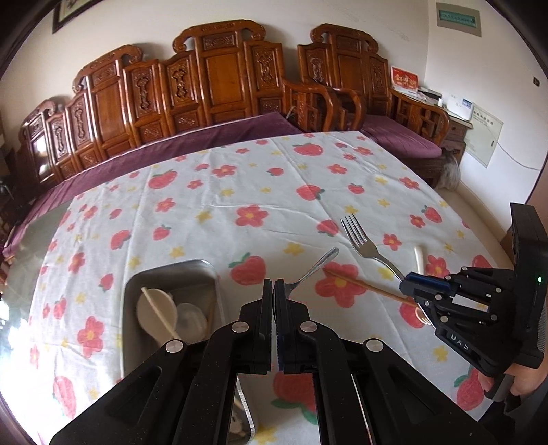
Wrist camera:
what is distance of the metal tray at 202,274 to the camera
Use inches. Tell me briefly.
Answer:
The camera is 9.6 in from the metal tray at 202,274.
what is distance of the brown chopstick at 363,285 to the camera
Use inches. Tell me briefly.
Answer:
The camera is 10.2 in from the brown chopstick at 363,285.
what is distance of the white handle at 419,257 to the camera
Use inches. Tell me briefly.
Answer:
The camera is 11.2 in from the white handle at 419,257.
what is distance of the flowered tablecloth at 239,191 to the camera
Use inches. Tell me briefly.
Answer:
The camera is 15.9 in from the flowered tablecloth at 239,191.
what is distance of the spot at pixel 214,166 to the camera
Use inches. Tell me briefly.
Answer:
The camera is 18.9 in from the spot at pixel 214,166.
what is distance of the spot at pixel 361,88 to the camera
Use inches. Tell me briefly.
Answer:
The camera is 42.3 in from the spot at pixel 361,88.
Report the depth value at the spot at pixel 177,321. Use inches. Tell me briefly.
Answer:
That's 8.2 in.
